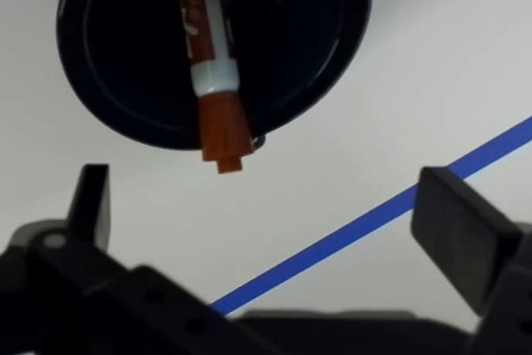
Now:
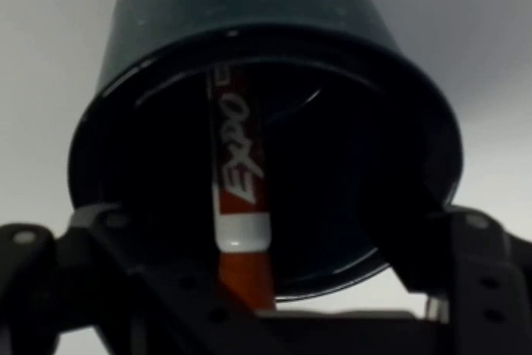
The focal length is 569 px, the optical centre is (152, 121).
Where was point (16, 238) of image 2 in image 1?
on the gripper
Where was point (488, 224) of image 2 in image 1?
on the gripper
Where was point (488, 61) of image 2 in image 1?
out of view
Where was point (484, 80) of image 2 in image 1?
out of view
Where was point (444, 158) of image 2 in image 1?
out of view
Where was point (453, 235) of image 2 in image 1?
on the gripper
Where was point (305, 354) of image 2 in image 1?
on the gripper
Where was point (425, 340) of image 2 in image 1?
on the gripper
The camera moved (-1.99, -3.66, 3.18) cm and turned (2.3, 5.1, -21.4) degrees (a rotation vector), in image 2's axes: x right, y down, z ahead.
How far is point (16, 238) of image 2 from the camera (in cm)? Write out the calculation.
Match in image 1: it moves with the camera, so can't triangulate
Depth ≈ 11.3 cm
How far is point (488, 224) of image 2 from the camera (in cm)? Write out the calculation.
Match in image 1: it moves with the camera, so can't triangulate
Depth ≈ 12.1 cm
